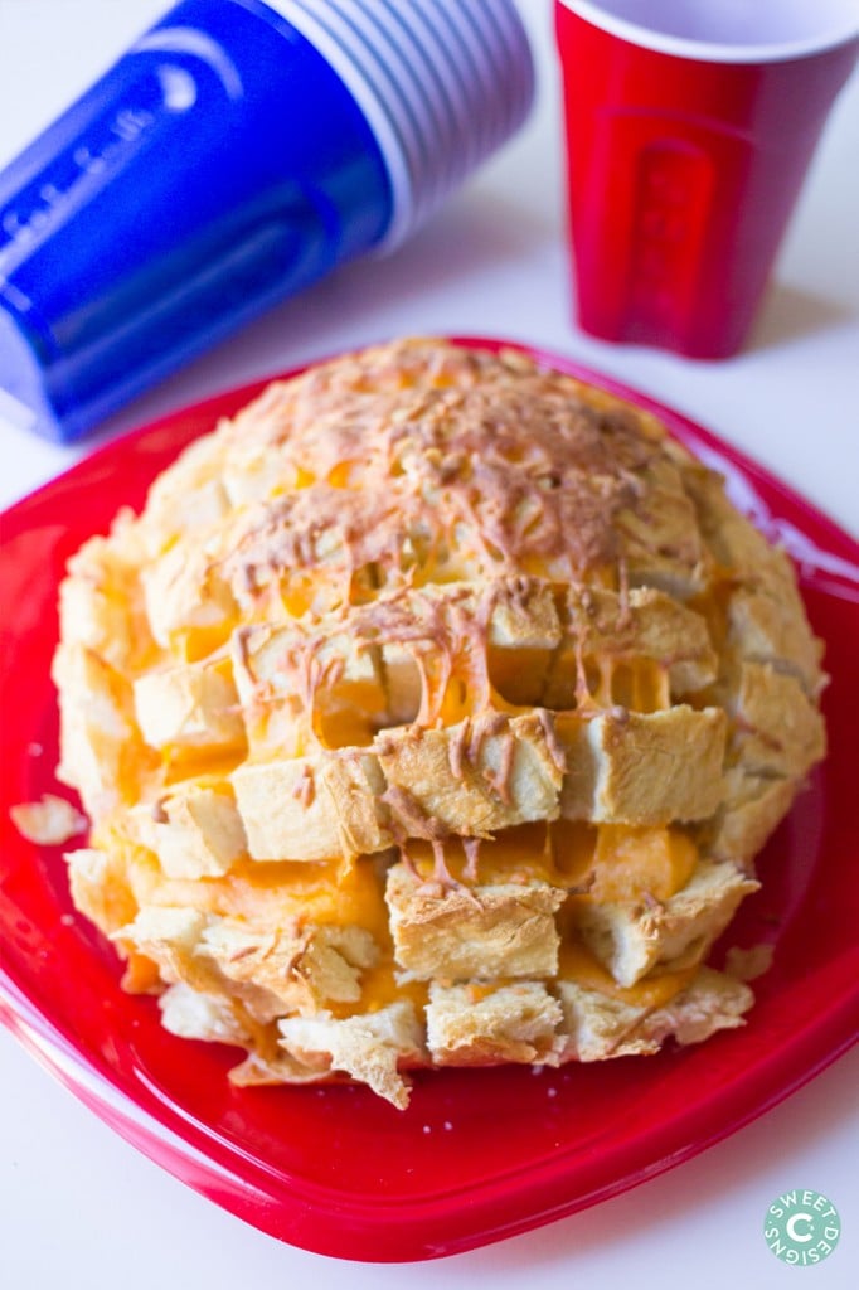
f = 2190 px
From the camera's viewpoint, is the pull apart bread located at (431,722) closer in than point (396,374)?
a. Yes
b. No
a.
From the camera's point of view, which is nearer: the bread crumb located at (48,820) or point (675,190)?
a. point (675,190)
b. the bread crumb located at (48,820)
b.
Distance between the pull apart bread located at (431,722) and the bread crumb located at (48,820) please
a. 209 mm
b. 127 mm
b.
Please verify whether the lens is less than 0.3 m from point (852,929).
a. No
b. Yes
a.
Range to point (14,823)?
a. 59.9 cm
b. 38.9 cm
a.
